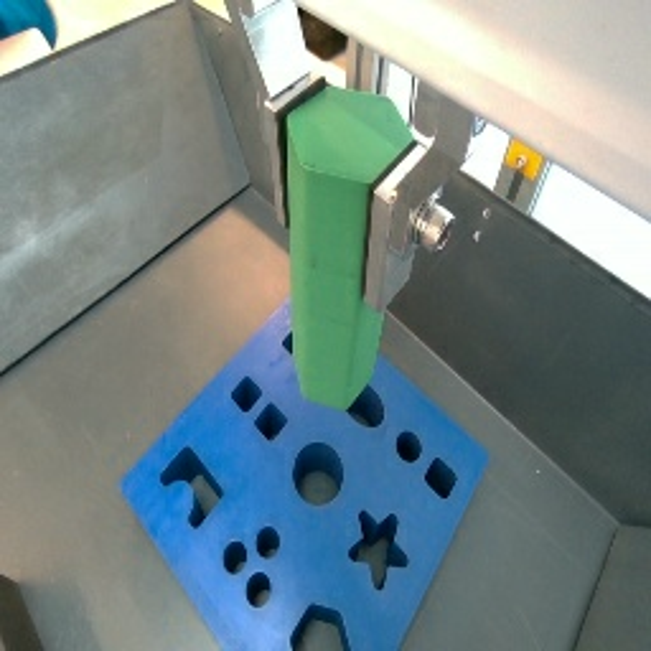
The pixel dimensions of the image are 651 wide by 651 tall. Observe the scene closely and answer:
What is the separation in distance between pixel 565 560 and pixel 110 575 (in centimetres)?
40.9

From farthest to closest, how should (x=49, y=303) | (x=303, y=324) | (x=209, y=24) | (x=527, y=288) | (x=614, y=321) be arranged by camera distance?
(x=209, y=24), (x=49, y=303), (x=527, y=288), (x=614, y=321), (x=303, y=324)

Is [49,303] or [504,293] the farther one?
[49,303]

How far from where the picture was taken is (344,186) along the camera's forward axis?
0.112 m

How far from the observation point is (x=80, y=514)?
36.9 centimetres

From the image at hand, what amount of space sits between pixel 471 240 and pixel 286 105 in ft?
0.913

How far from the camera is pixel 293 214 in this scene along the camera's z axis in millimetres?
133

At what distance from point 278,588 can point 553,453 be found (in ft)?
0.953

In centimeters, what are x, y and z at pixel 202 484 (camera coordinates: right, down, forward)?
(-10.9, 11.2, 37.0)

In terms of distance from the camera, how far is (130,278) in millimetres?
505

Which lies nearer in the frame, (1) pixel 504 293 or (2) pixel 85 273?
(1) pixel 504 293

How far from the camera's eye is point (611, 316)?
0.302m

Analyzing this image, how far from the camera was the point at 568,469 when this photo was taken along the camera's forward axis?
39.3cm

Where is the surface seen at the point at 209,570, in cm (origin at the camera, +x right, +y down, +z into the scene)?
(-8.4, 14.2, 30.4)

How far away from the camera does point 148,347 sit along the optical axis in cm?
45.8

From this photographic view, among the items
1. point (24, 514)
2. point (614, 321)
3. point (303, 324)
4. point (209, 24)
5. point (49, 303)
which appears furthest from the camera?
point (209, 24)

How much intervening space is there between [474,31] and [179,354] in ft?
1.424

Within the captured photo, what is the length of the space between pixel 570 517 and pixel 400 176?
1.268ft

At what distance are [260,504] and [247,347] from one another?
4.78 inches

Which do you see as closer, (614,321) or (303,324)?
(303,324)

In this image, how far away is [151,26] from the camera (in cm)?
48.1

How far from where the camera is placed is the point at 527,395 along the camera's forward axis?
391mm

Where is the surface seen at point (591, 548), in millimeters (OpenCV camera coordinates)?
(253, 155, 365)
